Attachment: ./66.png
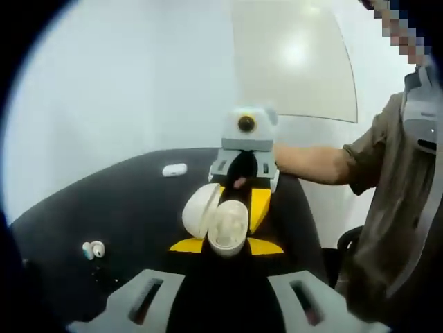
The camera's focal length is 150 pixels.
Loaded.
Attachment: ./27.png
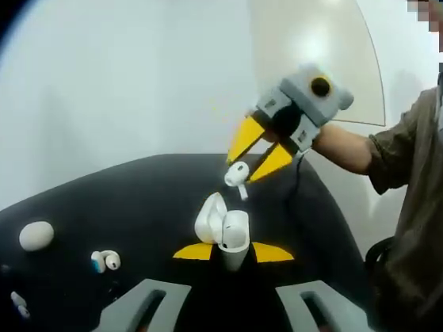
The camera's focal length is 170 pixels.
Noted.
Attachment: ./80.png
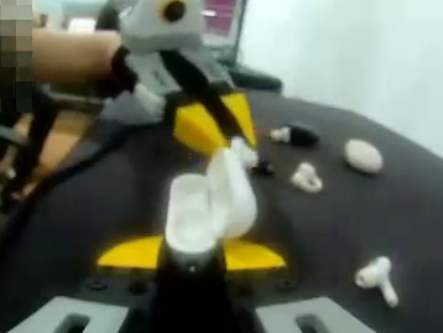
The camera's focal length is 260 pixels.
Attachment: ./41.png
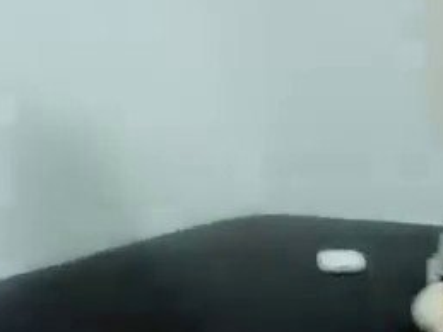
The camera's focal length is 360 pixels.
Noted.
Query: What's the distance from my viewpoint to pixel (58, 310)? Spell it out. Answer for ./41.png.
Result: Thirty-four centimetres.
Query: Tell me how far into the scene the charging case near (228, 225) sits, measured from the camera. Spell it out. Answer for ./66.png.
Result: Ten centimetres.
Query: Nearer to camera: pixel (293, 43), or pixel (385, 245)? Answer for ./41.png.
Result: Pixel (385, 245).
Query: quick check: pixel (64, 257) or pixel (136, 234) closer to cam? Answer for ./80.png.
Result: Pixel (64, 257).
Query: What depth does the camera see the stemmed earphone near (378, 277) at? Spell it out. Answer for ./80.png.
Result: Twelve centimetres.
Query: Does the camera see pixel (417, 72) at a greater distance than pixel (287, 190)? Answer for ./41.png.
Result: No.
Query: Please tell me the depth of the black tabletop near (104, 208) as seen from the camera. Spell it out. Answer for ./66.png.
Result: Eighteen centimetres.
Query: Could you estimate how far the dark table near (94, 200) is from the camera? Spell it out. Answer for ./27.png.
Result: Twenty-four centimetres.
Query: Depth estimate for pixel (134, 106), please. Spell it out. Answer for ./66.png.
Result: Fifty-nine centimetres.
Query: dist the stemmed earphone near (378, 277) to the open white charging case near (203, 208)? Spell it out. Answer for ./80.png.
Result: Eleven centimetres.
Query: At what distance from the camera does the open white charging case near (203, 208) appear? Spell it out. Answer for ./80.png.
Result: Twelve centimetres.
